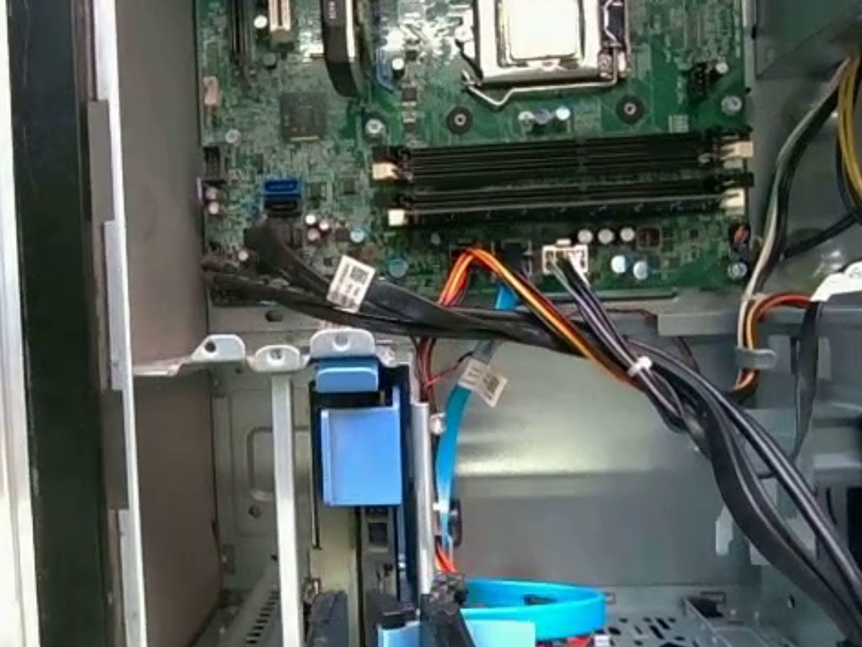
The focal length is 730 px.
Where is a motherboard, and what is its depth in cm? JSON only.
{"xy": [441, 74], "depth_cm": 32.9}
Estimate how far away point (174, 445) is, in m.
0.296
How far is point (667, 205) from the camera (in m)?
0.309
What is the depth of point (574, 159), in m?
0.317
